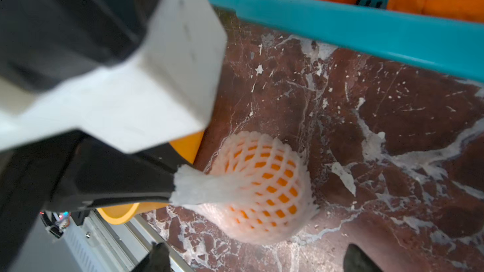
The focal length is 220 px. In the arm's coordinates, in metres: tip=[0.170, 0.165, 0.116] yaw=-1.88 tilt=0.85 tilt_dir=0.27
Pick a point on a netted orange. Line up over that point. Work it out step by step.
Netted orange: pixel (263, 190)
Going straight down, the gripper lands at: (305, 227)
Gap right in the image ≈ -0.015 m
Gap up in the image ≈ 0.023 m
Image right, in the arm's axes = (cos(yaw), sin(yaw)) = (cos(-1.88), sin(-1.88)) = (-0.304, -0.953)
Image up, in the arm's axes = (-sin(yaw), cos(yaw)) = (0.953, -0.304)
Move = gap right × image right + gap up × image up = -0.015 × (-0.304, -0.953) + 0.023 × (0.953, -0.304) = (0.026, 0.007) m
Target = tip + move = (0.170, 0.165) + (0.026, 0.007) = (0.196, 0.172) m
Length of the move = √(0.026² + 0.007²) = 0.027 m
Lined up before the move (within 0.02 m)? 0.027 ≥ 0.02, so no
